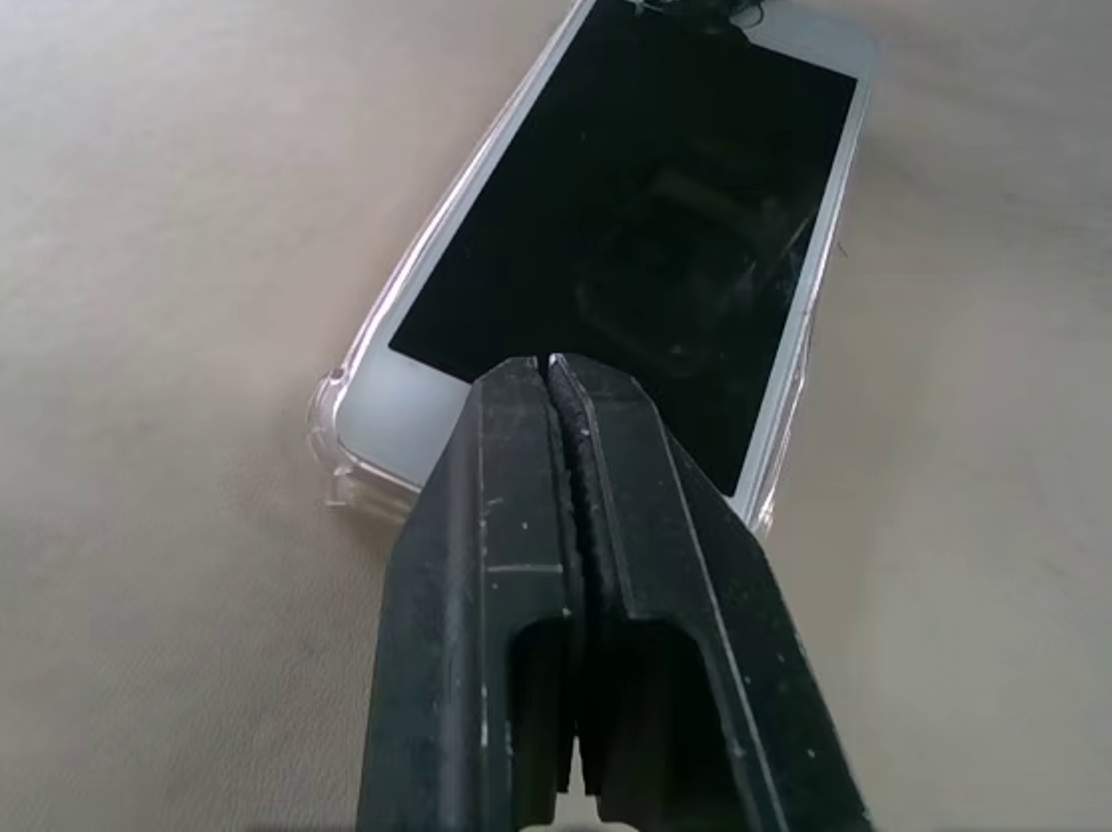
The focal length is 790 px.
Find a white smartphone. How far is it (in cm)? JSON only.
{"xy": [639, 218], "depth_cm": 12.7}
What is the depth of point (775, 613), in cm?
5.9
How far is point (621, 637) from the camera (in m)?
0.056
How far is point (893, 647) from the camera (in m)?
0.098
